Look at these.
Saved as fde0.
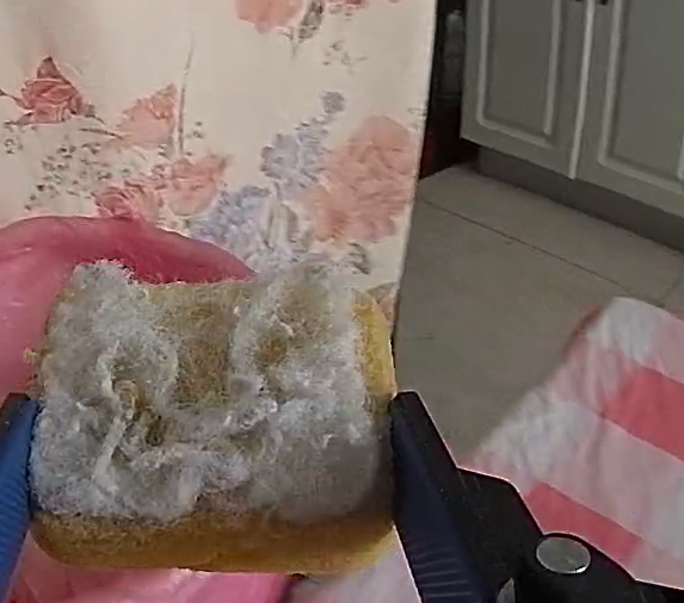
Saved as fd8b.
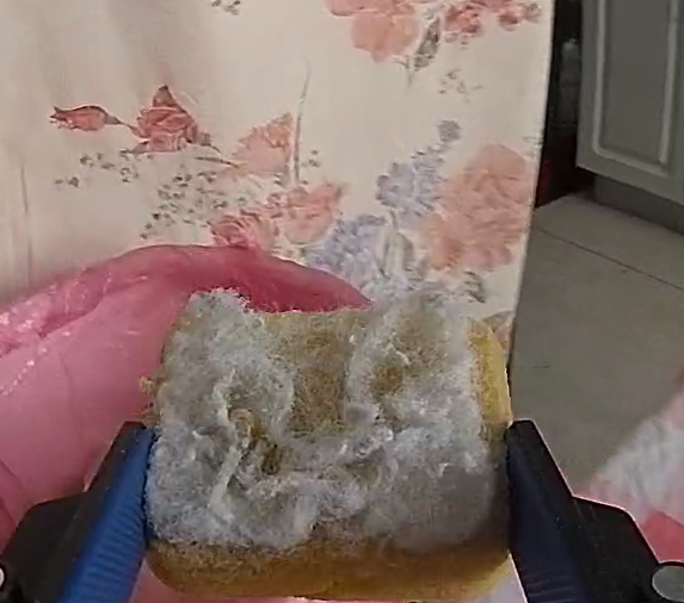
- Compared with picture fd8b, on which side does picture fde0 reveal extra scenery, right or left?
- right
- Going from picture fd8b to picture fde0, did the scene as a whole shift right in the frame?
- no
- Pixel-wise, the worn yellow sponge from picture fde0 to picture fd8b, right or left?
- right
